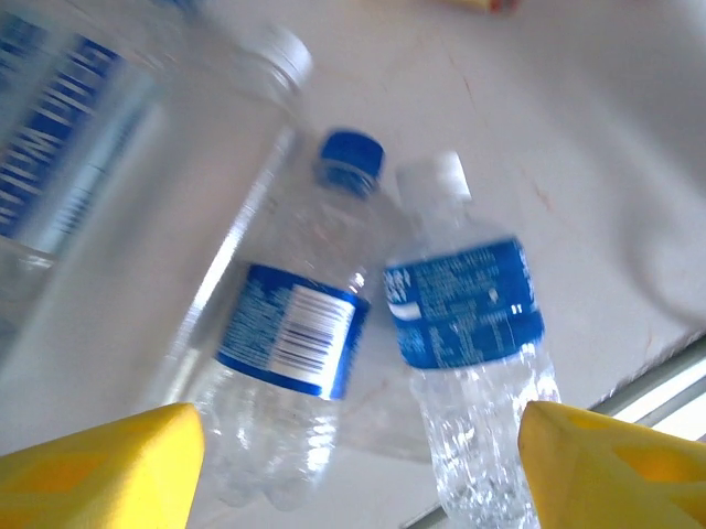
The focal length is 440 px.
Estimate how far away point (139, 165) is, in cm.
16.7
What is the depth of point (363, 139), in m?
0.194
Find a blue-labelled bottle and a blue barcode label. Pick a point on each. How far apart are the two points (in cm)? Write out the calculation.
Blue-labelled bottle: at (459, 291), depth: about 17.0 cm
Blue barcode label: at (295, 327), depth: about 16.2 cm
Difference across the image: about 6.5 cm
Depth difference = 17.0 - 16.2 = 0.8 cm
Straight-line distance = sqrt(difference across the image^2 + depth difference^2) = sqrt(6.5^2 + 0.8^2) = 6.5 cm
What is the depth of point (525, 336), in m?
0.170
